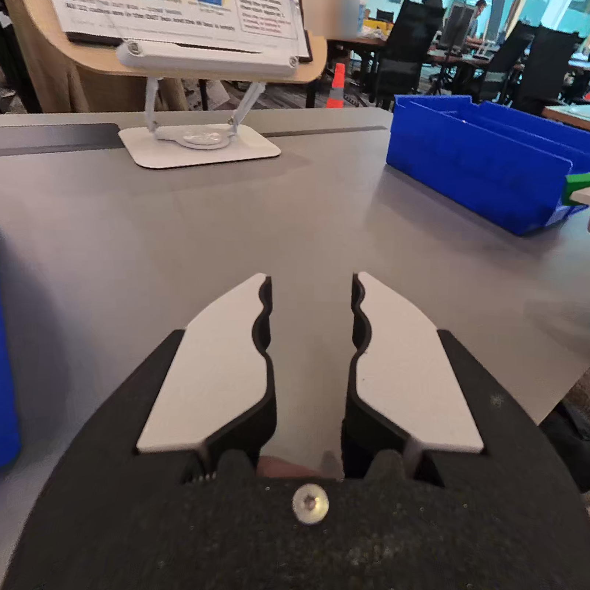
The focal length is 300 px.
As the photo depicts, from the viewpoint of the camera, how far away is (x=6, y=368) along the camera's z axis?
0.630ft

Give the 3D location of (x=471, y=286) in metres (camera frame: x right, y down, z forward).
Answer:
(0.186, -0.008, 0.296)

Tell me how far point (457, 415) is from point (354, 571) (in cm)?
3.9

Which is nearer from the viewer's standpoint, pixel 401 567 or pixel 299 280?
pixel 401 567

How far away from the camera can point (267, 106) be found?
11.513 ft

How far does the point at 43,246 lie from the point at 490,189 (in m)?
0.52

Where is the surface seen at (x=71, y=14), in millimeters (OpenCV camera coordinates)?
(-211, -268, 302)

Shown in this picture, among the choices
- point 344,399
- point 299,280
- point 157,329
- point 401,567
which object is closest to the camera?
point 401,567

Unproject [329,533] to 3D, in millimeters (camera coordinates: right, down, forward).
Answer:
(6, 37, 45)

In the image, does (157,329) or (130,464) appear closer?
(130,464)

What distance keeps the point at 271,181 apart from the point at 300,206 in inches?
3.12

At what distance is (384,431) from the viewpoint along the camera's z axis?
65 mm

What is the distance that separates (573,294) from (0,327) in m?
0.51

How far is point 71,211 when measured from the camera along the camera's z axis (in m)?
0.33

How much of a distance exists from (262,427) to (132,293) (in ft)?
0.73

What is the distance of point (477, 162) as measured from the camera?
1.278ft

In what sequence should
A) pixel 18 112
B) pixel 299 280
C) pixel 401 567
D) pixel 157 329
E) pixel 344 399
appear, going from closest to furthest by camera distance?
pixel 401 567, pixel 344 399, pixel 157 329, pixel 299 280, pixel 18 112

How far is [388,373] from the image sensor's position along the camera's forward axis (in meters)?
0.08

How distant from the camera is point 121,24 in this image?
32.0cm

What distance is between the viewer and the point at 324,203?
0.40 meters

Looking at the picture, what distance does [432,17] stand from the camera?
230.3 centimetres

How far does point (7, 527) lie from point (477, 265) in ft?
1.34

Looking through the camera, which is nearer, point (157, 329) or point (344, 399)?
point (344, 399)
